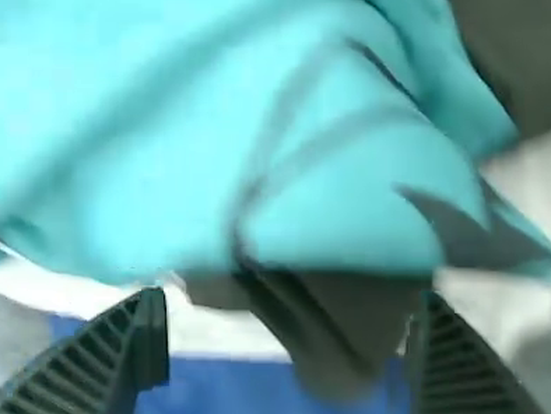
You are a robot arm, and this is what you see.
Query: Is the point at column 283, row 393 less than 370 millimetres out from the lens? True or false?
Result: True.
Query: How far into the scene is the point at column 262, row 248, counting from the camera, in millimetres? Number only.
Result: 153
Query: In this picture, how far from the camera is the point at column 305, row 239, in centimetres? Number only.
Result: 15.0
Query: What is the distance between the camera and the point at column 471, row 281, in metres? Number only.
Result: 0.224
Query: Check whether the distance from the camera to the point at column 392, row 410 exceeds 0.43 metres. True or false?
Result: False.
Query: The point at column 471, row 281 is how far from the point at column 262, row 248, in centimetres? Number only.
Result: 10.1
